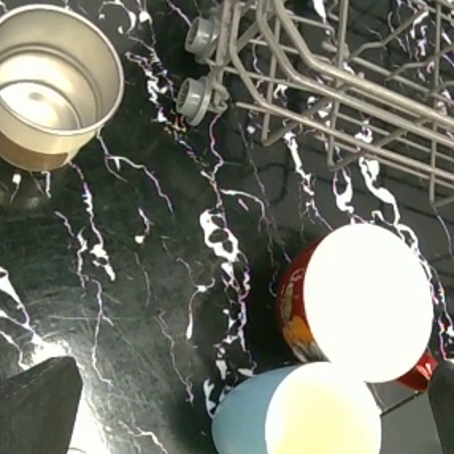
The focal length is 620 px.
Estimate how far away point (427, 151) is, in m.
0.58
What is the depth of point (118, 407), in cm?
41.6
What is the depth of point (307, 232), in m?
0.51
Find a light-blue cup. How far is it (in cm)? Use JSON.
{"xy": [297, 429], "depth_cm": 38.5}
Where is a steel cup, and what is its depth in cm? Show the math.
Position in the image: (50, 65)
Edges: (52, 7), (52, 169)
Span in the image = 169 - 7 = 162 px
True span ~ 9.6 cm
Depth = focal length * true span / span in the image = 620 * 9.6 / 162 = 36.7 cm
